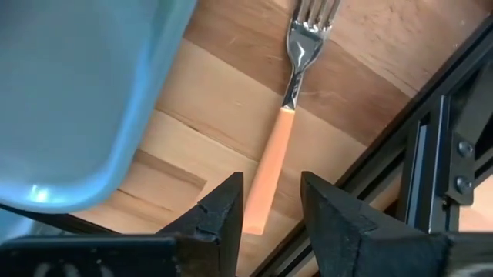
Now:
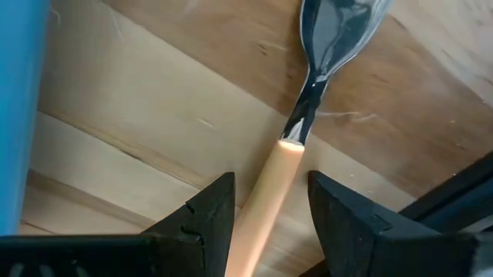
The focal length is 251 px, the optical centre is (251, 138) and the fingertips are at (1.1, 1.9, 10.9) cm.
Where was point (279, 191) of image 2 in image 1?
[282, 145]
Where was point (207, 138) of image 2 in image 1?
[239, 113]
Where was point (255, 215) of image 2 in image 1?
[266, 169]
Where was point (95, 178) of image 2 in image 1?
[168, 147]
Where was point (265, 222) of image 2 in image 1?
[273, 175]
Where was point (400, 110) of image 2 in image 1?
[345, 88]
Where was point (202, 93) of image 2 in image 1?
[237, 86]
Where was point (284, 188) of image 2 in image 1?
[285, 141]
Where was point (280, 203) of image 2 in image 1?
[283, 155]
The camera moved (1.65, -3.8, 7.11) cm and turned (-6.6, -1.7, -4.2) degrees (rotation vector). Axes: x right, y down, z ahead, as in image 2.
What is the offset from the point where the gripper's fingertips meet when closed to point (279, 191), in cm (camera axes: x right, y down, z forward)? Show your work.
In image 1: (282, 145)
Lens distortion: small
With the camera's turn undone = (282, 145) rotated by (6.6, 1.7, 4.2) degrees = (290, 119)
Disparity in y = 119 - 191 = -72 px
Pixels from centre = 119 - 138 = -19 px
Depth = (focal length * move down - pixels from centre * move ahead) / disparity = (251 * (-3.8) - (-19) * 7.11) / (-72) = (-953.8 - (-135.09)) / (-72) = -818.71 / (-72) = 11.4 cm
Right of the camera = (x - centre x) * depth / focal length = (279 - 251) * 11.4 / 251 = 1.3 cm
Down from the camera = (y - centre y) * depth / focal length = (191 - 138) * 11.4 / 251 = 2.4 cm
From the fingertips = (right, down, depth) - fingertips = (1.3, 2.4, 11.4) - (1.1, 1.9, 10.9) = (0.2, 0.5, 0.5) cm
Is that point where the fingertips would close? yes
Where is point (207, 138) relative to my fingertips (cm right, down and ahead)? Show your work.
In image 1: (239, 113)
Lens distortion: small
With the camera's turn undone = (239, 113) rotated by (6.6, 1.7, 4.2) degrees = (249, 83)
Disparity in y = 83 - 138 = -55 px
Pixels from centre = 83 - 138 = -55 px
Depth = (focal length * move down - pixels from centre * move ahead) / disparity = (251 * (-3.8) - (-55) * 7.11) / (-55) = (-953.8 - (-391.05)) / (-55) = -562.75 / (-55) = 10.2 cm
Right of the camera = (x - centre x) * depth / focal length = (207 - 251) * 10.2 / 251 = -1.8 cm
Down from the camera = (y - centre y) * depth / focal length = (138 - 138) * 10.2 / 251 = 0.0 cm
From the fingertips = (right, down, depth) - fingertips = (-1.8, 0.0, 10.2) - (1.1, 1.9, 10.9) = (-2.9, -1.9, -0.7) cm
Is that point where the fingertips would close? no
